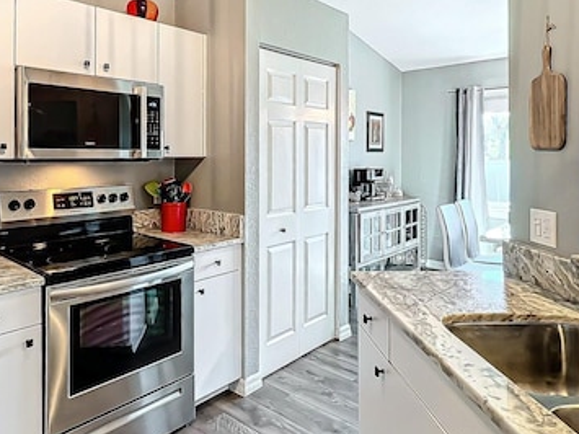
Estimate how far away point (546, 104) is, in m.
1.67
